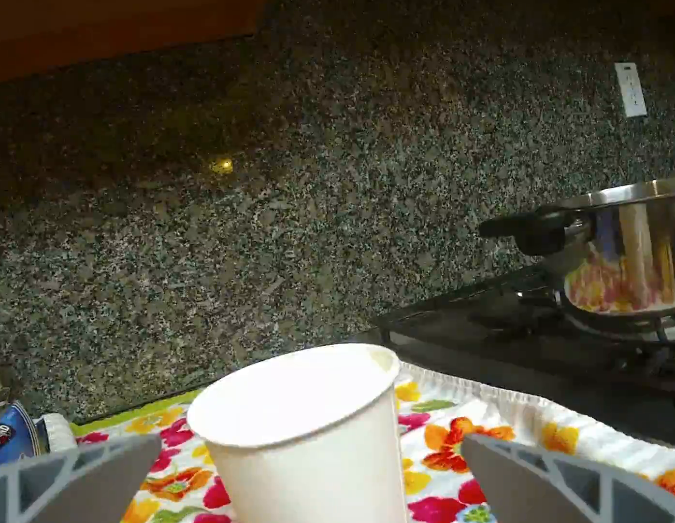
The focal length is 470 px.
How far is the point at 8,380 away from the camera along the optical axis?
0.535m

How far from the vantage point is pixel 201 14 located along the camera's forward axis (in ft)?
1.915

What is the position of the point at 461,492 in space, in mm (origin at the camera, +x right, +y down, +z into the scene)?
(72, 130, 252)

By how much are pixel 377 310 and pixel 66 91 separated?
53.1 centimetres

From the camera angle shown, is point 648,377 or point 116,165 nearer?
point 648,377

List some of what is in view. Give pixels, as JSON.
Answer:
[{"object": "water cup", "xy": [307, 495]}]

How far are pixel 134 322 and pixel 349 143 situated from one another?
1.320 ft

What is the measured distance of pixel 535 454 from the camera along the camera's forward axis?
0.084m

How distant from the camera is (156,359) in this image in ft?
1.984

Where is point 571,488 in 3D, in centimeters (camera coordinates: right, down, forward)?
(4.1, 3.9, 7.6)

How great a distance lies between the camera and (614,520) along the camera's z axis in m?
0.068

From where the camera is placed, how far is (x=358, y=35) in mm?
721

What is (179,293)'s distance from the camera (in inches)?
24.35

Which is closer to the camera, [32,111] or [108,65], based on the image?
[32,111]

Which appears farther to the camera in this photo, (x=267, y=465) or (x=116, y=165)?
(x=116, y=165)

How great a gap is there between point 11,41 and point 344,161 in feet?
1.490

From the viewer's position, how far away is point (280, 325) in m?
0.669

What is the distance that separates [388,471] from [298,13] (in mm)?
690
